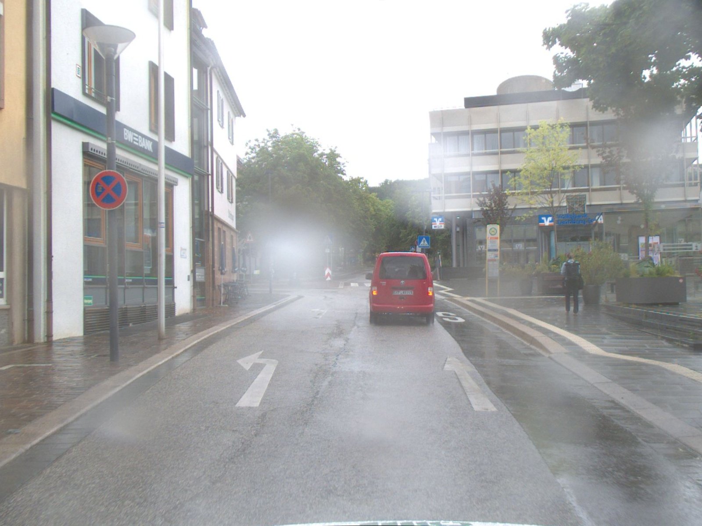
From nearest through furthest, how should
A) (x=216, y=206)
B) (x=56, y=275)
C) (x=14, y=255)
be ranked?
1. (x=14, y=255)
2. (x=56, y=275)
3. (x=216, y=206)

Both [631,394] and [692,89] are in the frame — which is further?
[692,89]

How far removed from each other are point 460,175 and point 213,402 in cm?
5801

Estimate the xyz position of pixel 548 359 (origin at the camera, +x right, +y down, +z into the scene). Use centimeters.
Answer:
(330, 154, 1175)

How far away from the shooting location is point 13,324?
1342 centimetres

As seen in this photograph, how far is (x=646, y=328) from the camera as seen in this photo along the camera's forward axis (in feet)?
49.8

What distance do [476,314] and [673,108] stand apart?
1276cm

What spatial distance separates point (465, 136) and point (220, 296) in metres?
41.3

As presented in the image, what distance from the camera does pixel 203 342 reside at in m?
14.2

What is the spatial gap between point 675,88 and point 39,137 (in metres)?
11.4

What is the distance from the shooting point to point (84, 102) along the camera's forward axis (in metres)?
15.7

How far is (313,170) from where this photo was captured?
198ft

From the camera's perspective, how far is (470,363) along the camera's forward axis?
1113 cm

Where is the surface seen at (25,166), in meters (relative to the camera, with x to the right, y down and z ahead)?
(-6.08, -1.72, 13.49)

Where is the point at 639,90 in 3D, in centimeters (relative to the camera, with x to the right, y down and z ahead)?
(414, -238, 1003)

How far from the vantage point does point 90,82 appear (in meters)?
16.4

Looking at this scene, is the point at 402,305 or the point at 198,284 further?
the point at 198,284

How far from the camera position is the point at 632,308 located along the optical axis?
60.2ft

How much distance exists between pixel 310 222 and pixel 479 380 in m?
37.5

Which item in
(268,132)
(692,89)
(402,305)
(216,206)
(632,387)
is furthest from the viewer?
(268,132)

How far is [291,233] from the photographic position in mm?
49286

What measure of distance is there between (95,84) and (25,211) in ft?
16.8

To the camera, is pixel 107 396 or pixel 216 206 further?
pixel 216 206
